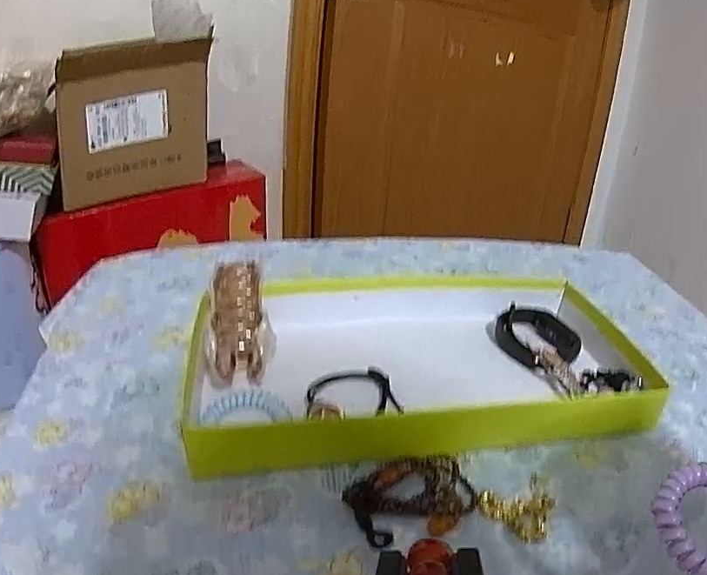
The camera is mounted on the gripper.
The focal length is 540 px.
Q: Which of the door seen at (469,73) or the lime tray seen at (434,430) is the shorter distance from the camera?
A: the lime tray
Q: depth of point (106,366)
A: 33.9 cm
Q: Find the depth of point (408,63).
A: 106.5 cm
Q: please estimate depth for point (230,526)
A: 22.0 cm
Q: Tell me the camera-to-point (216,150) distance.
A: 99.1 cm
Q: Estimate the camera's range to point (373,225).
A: 120.2 cm
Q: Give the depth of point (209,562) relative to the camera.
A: 20.2 cm
